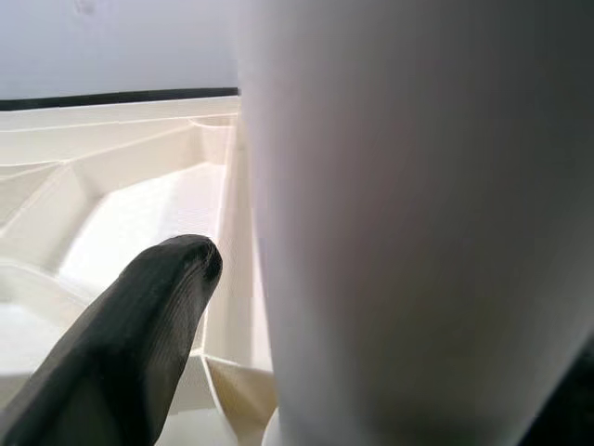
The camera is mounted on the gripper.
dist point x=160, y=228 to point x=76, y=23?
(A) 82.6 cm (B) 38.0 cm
B
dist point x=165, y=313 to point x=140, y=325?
0.6 cm
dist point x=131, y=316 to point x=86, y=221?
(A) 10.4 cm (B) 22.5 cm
B
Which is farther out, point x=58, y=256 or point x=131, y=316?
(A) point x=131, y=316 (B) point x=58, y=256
B
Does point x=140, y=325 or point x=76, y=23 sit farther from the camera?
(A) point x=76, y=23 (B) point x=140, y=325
A
